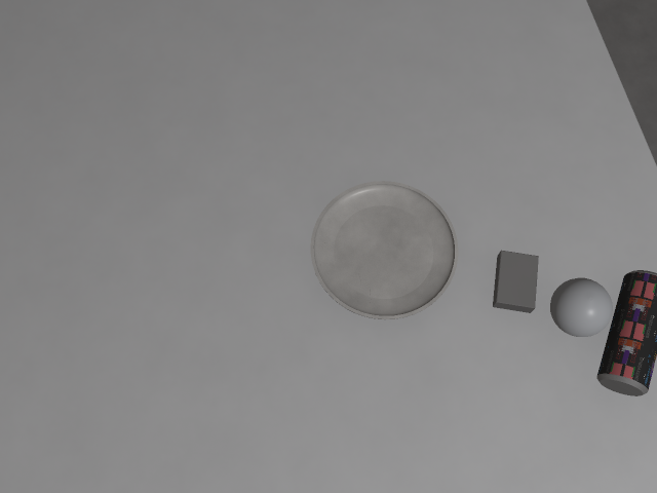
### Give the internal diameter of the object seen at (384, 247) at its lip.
~6.6 inches

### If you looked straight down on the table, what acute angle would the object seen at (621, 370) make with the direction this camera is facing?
~23°

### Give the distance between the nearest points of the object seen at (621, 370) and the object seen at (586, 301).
~0.2 inches

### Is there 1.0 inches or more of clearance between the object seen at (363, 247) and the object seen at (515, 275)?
yep

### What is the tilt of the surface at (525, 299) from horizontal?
~0°

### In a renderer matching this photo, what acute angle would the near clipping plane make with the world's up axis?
~69°

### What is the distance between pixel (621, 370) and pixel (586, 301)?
~3.2 inches

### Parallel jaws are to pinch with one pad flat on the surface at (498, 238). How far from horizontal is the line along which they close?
~90°

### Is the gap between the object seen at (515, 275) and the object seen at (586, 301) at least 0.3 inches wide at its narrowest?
yep

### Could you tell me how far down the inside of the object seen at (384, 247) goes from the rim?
~0.5 inches

